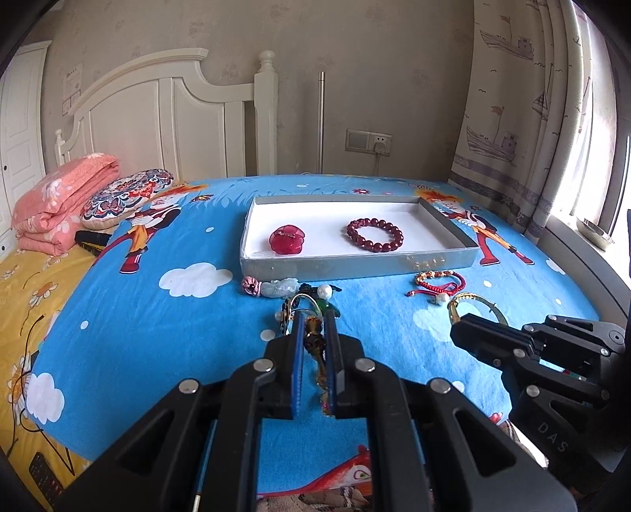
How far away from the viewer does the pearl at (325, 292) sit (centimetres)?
About 21.8 cm

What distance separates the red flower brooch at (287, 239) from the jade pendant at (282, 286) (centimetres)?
About 6.6 cm

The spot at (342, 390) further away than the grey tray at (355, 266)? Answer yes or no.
No

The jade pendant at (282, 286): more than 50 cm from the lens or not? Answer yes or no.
No

